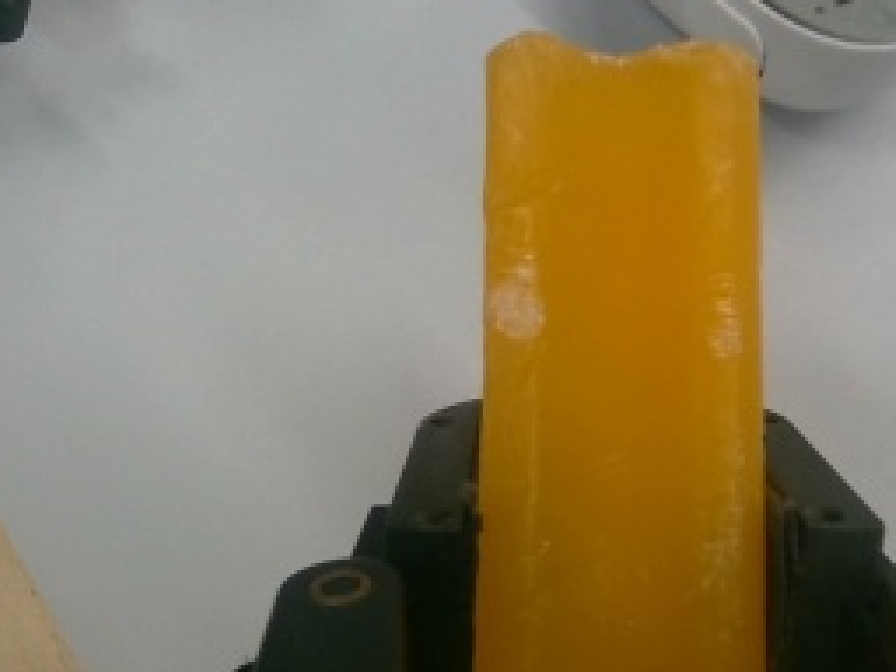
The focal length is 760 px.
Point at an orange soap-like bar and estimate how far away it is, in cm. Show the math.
Position in the image: (621, 656)
Endpoints: (484, 437), (761, 437)
Size in pixels = 761 - 484 = 277 px
Actual size ~ 3.0 cm
Depth = focal length * actual size / size in pixels = 760 * 3.0 / 277 = 8.2 cm
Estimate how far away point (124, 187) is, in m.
0.255
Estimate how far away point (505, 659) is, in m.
0.080
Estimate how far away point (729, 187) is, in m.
0.084
